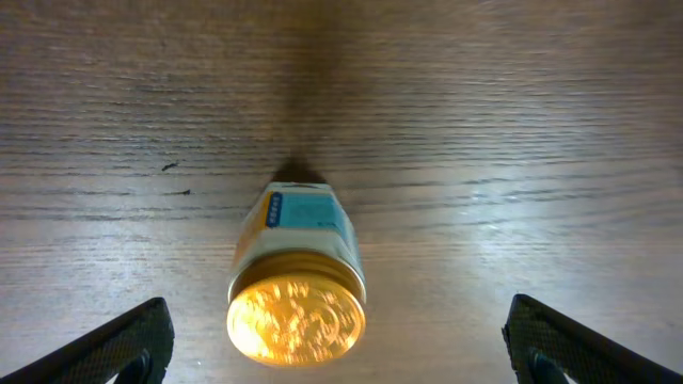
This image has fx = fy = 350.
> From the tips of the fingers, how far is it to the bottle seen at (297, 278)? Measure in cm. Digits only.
1.6
